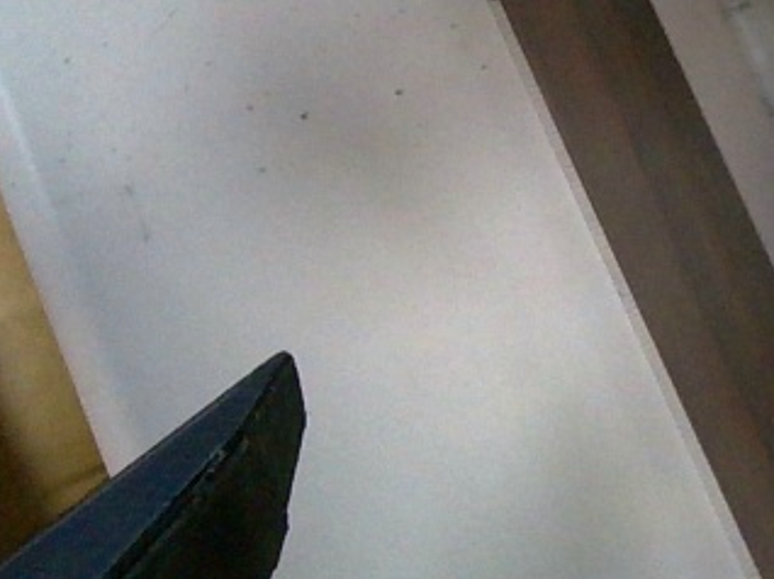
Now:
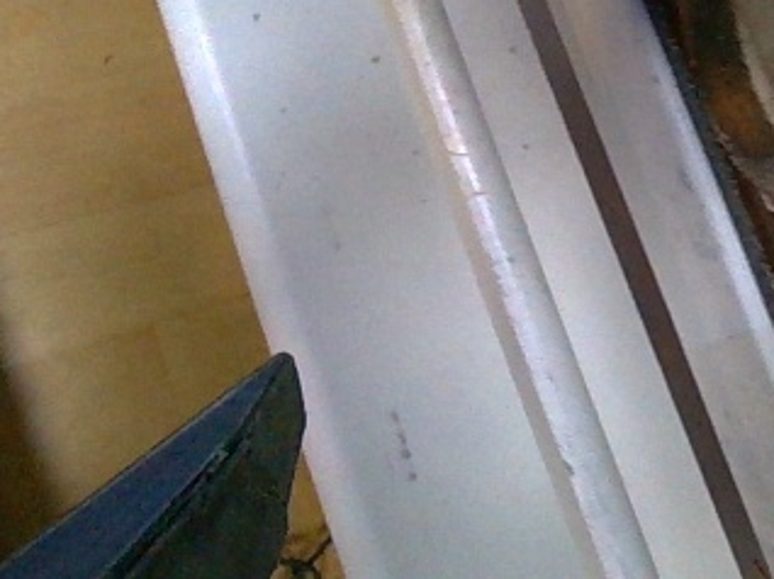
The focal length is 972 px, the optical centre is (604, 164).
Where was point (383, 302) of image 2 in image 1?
[209, 305]
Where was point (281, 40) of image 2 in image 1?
out of view
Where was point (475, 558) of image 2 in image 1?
out of view
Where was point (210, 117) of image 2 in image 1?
out of view
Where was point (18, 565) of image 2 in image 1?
on the gripper
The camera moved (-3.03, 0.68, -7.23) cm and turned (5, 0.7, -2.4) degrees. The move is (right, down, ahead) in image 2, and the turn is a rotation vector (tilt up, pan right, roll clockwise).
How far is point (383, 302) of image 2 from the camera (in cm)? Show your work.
Same point in image 1: (209, 305)
Lens distortion: small
Corrected for the turn = (209, 305) rotated by (-5, -0.7, 2.4) degrees = (181, 376)
Shift in x = 181 − 383 = -202 px
Pixels from centre = 181 − 604 = -423 px
Depth = (focal length × move right − pixels from centre × move ahead) / shift = (972 × (-3.03) − (-423) × (-7.23)) / (-202) = (-2945.16 − 3058.29) / (-202) = -6003.45 / (-202) = 29.7 cm
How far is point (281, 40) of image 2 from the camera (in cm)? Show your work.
Same point in image 1: out of view, so can't triangulate
Depth by eye ≈ 30.7 cm
